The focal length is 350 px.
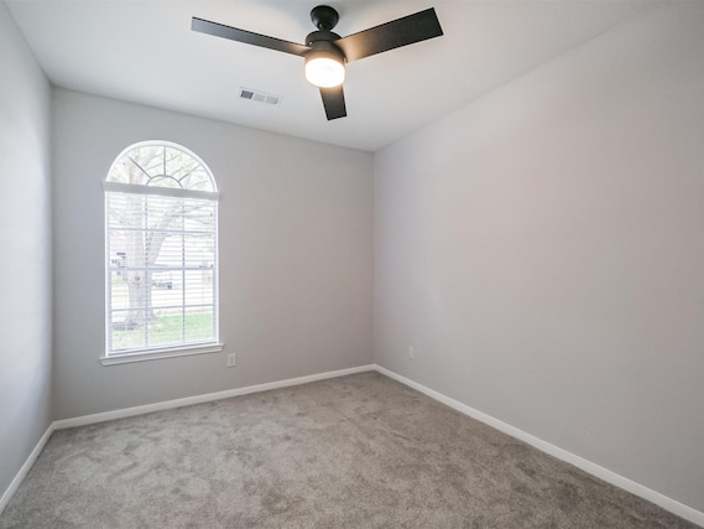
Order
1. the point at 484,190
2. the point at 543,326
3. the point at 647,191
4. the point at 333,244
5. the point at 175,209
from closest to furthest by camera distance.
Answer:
the point at 647,191 < the point at 543,326 < the point at 484,190 < the point at 175,209 < the point at 333,244

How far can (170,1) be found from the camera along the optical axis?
198 centimetres

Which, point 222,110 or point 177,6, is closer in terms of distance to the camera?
point 177,6

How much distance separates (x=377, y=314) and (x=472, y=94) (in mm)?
2578

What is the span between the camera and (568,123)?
2276 mm

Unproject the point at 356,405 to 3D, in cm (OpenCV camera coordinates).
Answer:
(5, 131, 327)

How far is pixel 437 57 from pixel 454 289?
1.88 m

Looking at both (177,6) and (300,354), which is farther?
(300,354)

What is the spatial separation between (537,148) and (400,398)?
251cm

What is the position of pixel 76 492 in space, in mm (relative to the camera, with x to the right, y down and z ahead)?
(-1589, 1317, 2114)

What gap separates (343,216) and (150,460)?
2878 mm

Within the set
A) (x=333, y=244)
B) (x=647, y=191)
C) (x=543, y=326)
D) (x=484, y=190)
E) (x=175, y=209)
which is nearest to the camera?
(x=647, y=191)

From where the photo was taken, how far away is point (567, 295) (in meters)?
2.30

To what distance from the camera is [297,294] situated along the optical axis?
12.9ft

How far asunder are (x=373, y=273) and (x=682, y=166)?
121 inches

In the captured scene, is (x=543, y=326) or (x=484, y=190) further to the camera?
(x=484, y=190)

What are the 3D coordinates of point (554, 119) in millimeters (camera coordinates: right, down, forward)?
(1406, -1000, 2356)

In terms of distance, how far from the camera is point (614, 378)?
6.69 feet

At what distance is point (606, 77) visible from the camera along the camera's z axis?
6.77 ft

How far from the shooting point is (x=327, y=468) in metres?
2.26

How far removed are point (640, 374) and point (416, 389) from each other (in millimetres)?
2100

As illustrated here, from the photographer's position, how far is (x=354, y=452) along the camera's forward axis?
8.04 ft

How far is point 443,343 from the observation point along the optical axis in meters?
3.33
